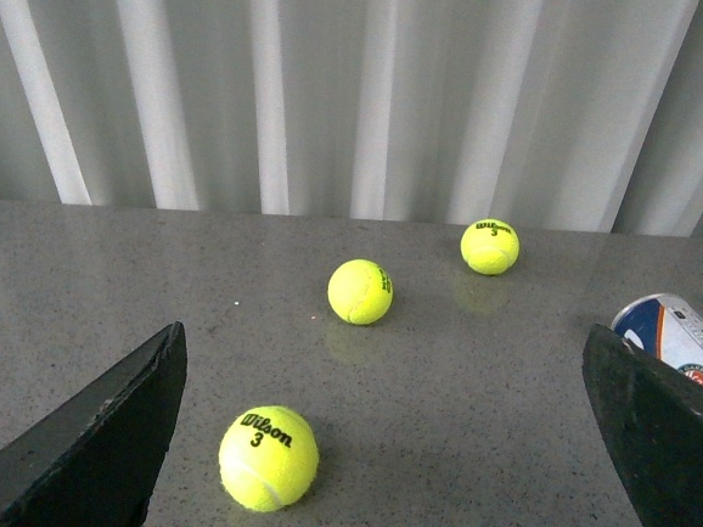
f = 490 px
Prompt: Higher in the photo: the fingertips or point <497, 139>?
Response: In the photo, point <497, 139> appears higher than the fingertips.

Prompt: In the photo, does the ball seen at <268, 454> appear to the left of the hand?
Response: yes

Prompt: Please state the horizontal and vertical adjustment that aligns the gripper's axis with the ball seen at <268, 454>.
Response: It's 5.2 centimeters left and 20.2 centimeters down.

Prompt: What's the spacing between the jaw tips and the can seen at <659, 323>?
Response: About 33.2 centimeters.

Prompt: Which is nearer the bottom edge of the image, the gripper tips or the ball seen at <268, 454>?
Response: The ball seen at <268, 454> is closer to the bottom edge than the gripper tips.

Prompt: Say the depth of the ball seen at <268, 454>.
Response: It's roughly 30.8 centimeters from the lens.

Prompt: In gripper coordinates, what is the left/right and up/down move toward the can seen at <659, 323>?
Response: Move 22.3 centimeters right and 15.4 centimeters down.

